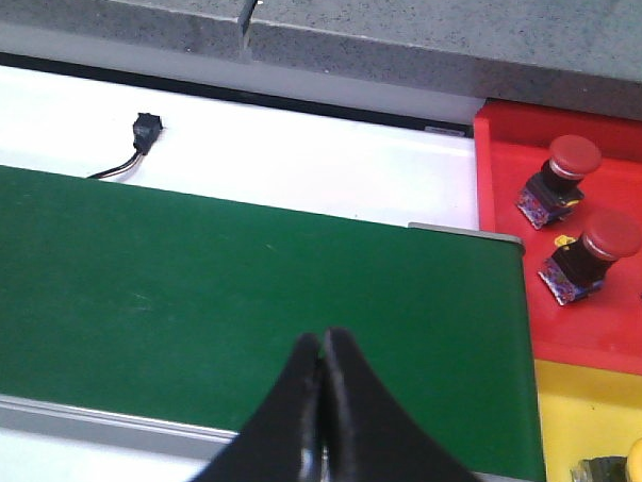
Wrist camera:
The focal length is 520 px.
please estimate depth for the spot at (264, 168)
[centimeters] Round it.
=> around 47 centimeters
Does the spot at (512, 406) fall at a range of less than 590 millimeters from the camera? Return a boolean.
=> true
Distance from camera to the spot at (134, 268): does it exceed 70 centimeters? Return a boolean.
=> false
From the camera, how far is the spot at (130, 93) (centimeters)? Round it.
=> around 51 centimeters
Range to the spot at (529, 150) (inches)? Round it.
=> around 20 inches
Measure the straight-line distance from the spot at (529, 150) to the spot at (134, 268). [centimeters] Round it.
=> around 37 centimeters
